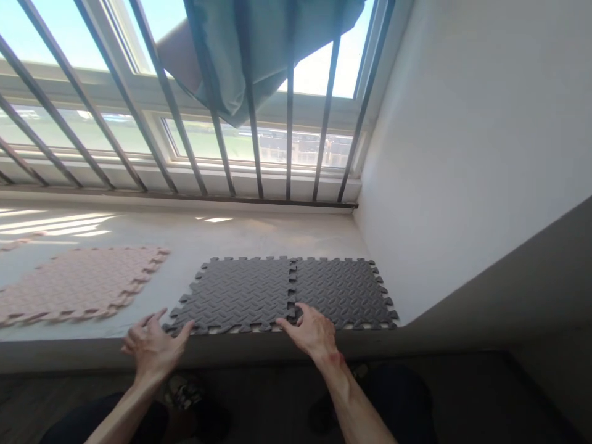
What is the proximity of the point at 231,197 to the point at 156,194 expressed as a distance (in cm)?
33.0

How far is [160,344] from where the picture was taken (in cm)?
40.1

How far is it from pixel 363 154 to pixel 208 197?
755 millimetres

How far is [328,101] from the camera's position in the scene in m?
0.61

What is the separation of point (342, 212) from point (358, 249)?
0.33 meters

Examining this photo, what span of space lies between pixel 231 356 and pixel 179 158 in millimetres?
1226

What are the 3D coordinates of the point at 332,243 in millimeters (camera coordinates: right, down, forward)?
(154, 121, 785)

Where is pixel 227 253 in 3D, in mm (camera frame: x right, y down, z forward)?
(-244, 152, 732)

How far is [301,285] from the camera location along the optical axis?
0.59 metres

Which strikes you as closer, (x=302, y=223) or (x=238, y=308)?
(x=238, y=308)

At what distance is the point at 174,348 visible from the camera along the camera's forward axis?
399 mm

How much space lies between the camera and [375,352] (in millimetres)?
671

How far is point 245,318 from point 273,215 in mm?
610

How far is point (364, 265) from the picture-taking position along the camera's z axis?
2.182ft

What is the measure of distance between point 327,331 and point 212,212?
0.88 meters

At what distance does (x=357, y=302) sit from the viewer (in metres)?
0.53

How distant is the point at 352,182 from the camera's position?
898 mm

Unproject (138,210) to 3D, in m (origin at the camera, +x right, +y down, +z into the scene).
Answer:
(-0.775, -0.072, 1.071)

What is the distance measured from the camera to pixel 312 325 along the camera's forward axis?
1.309 ft
